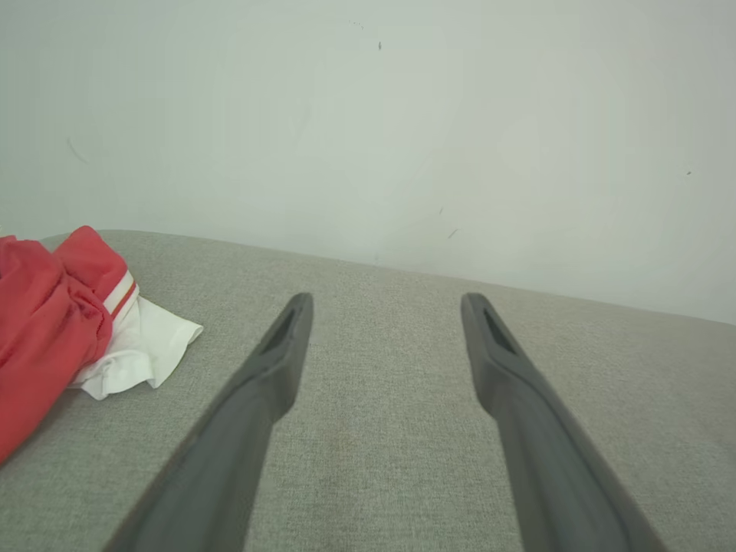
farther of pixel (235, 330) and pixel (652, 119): Pixel (652, 119)
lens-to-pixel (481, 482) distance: 22.4 cm
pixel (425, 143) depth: 55.2 cm
